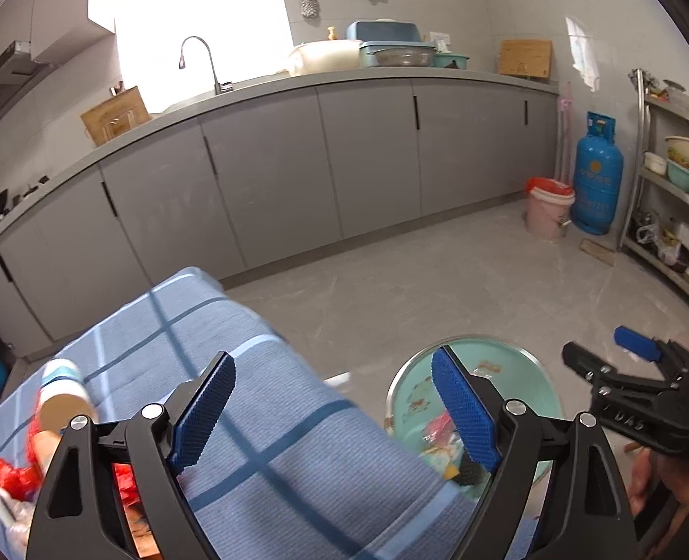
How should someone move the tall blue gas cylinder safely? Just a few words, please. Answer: Keep it upright, valve closed.
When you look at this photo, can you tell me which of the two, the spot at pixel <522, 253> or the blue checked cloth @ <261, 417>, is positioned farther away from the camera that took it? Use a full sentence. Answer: Of the spot at pixel <522, 253> and the blue checked cloth @ <261, 417>, the more distant from the viewpoint is the spot at pixel <522, 253>.
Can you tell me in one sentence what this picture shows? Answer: Black gripper jaws with blue pads reach over a table covered in a blue checked cloth, in a kitchen with grey cabinets, an open bin and a blue gas cylinder.
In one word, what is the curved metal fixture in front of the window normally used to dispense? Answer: Water
